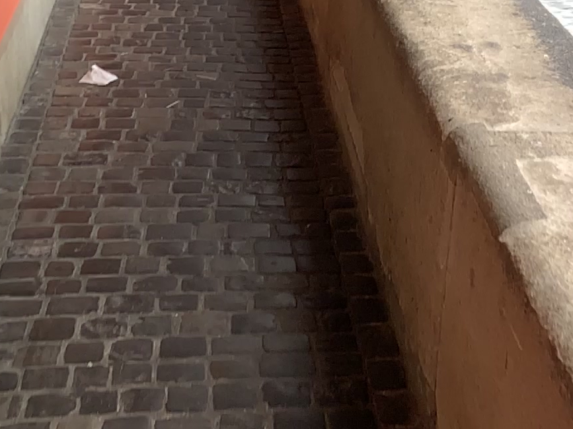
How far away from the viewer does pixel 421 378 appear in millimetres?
2173

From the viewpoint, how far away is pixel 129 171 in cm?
315

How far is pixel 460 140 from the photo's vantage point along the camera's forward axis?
1886 millimetres

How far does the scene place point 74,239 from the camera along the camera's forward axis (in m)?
2.77

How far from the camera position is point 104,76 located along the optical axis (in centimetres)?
382

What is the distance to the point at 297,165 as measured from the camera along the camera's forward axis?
322 cm

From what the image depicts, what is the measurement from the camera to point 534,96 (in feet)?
6.70

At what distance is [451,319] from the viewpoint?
6.31 feet

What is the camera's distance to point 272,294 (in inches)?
101

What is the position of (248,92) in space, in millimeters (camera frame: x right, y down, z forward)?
(-137, -437, 3747)

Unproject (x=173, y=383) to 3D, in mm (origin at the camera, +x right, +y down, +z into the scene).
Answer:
(-233, 351, 2230)
